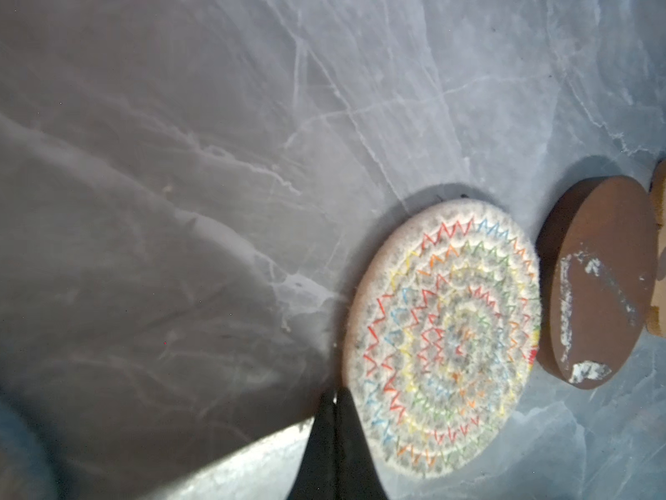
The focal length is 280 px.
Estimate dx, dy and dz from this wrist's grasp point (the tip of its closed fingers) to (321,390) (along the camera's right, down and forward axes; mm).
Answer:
(-4, -4, 3)

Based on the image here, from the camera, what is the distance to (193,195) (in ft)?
0.248

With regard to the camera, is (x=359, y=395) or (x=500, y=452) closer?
(x=359, y=395)

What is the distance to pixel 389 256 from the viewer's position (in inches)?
3.77

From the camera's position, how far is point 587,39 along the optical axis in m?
0.136

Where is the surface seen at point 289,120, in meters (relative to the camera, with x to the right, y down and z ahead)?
(-0.013, -0.036, 0.083)

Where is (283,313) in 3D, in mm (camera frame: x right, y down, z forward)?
(-16, 19, 89)

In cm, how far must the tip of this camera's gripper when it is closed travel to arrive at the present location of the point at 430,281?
5.3

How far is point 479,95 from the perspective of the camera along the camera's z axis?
0.112 metres

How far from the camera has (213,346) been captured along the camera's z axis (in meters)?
0.082

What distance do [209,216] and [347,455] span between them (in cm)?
6.6

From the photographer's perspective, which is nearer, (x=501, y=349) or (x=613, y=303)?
(x=501, y=349)

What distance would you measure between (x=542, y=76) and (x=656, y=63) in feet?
0.369

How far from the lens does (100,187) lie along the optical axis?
2.66 inches

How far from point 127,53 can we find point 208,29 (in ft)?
0.066

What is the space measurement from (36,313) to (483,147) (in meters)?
0.152

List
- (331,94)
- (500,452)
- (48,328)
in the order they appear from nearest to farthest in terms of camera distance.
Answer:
1. (48,328)
2. (331,94)
3. (500,452)

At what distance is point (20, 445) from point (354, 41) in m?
0.130

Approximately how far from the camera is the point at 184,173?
7.4 centimetres

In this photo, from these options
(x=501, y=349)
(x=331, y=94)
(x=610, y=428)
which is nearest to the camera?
(x=331, y=94)

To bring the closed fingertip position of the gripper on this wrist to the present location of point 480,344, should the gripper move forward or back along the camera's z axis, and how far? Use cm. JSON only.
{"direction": "forward", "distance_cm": 2.5}

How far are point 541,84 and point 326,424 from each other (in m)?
0.160

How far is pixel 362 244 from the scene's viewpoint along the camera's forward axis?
98mm

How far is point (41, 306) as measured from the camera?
66 millimetres

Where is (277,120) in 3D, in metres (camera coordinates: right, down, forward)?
(-0.016, -0.036, 0.082)

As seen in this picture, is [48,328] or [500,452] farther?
[500,452]

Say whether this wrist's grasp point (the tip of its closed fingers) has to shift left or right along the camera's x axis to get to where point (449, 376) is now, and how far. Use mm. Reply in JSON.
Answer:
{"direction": "right", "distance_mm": 47}
